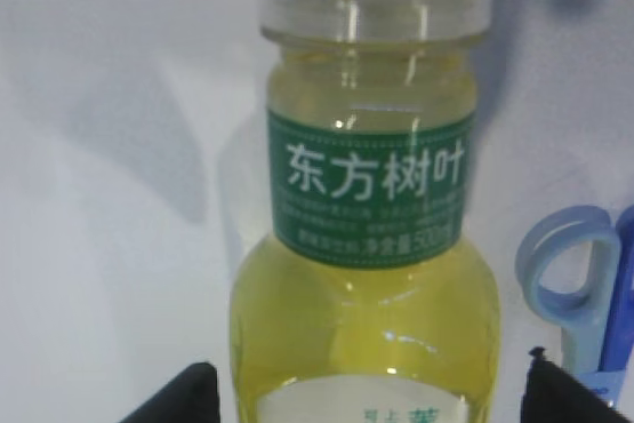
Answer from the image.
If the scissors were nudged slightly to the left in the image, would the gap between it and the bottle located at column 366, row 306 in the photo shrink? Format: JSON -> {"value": "yes"}
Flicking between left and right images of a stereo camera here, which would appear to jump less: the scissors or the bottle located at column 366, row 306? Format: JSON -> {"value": "the scissors"}
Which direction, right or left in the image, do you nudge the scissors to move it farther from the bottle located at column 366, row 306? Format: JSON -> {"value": "right"}
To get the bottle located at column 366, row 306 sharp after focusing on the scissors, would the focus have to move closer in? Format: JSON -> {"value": "yes"}
